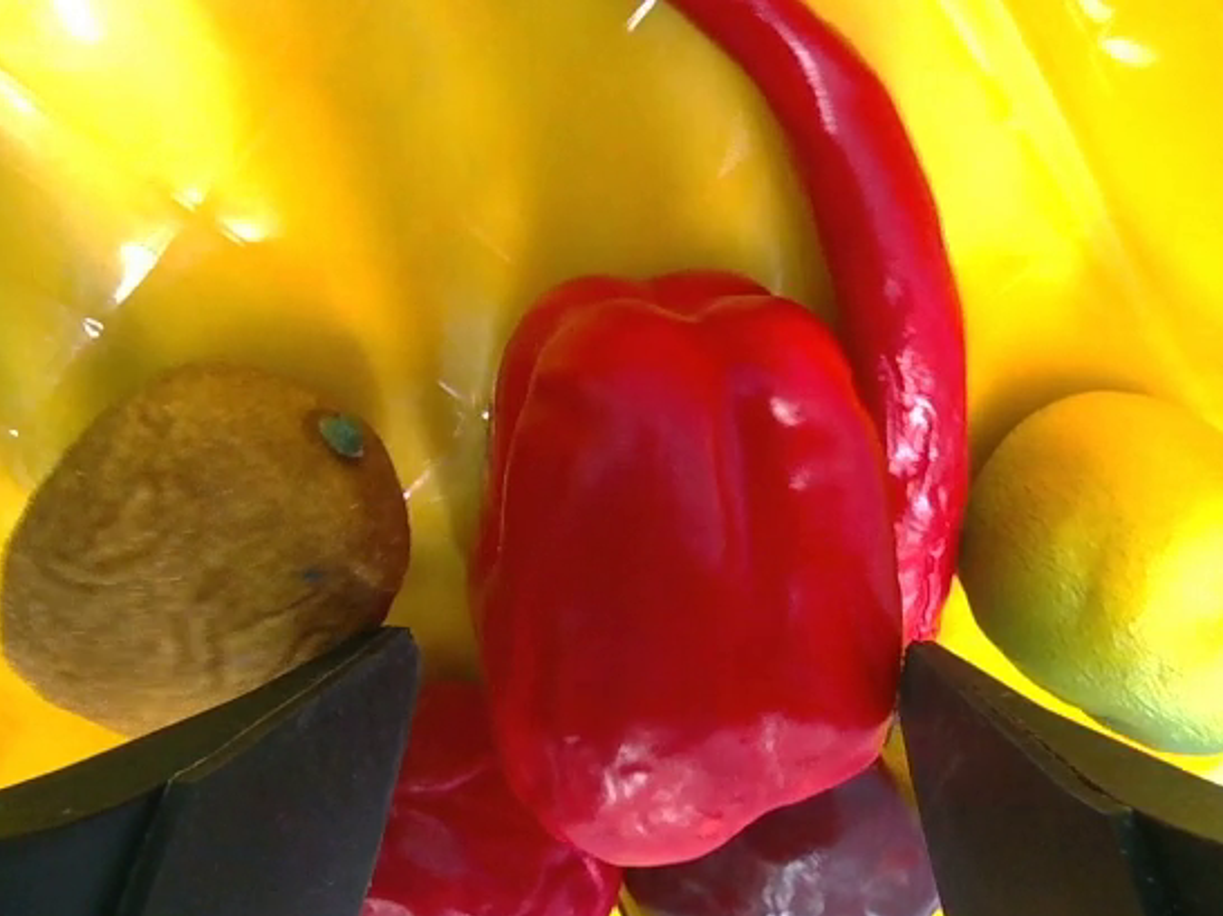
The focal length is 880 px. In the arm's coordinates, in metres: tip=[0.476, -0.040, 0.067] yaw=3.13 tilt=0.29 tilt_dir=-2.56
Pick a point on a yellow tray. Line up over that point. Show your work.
Yellow tray: pixel (1096, 128)
Spot straight below the gripper: (649, 658)
Error right in the image ≈ 0.086 m
Error up in the image ≈ 0.069 m
Image right, in the arm's axes = (cos(yaw), sin(yaw)) = (cos(3.13), sin(3.13)) = (-1.000, 0.012)
Image up, in the arm's axes = (-sin(yaw), cos(yaw)) = (-0.012, -1.000)
Move = error right × image right + error up × image up = 0.086 × (-1.000, 0.012) + 0.069 × (-0.012, -1.000) = (-0.087, -0.068) m
Target = tip + move = (0.476, -0.040) + (-0.087, -0.068) = (0.389, -0.108) m
Length of the move = √((-0.087)² + (-0.068)²) = 0.110 m
Lined up before moving (within 0.02 m)? 0.110 ≥ 0.02, so no
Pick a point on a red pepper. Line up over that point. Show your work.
Red pepper: pixel (688, 594)
Spot straight below the gripper: (649, 658)
Error right in the image ≈ 0.003 m
Error up in the image ≈ 0.029 m
Image right, in the arm's axes = (cos(yaw), sin(yaw)) = (cos(3.13), sin(3.13)) = (-1.000, 0.012)
Image up, in the arm's axes = (-sin(yaw), cos(yaw)) = (-0.012, -1.000)
Move = error right × image right + error up × image up = 0.003 × (-1.000, 0.012) + 0.029 × (-0.012, -1.000) = (-0.003, -0.029) m
Target = tip + move = (0.476, -0.040) + (-0.003, -0.029) = (0.473, -0.069) m
Length of the move = √((-0.003)² + (-0.029)²) = 0.029 m
Lined up before moving (within 0.02 m)? 0.029 ≥ 0.02, so no
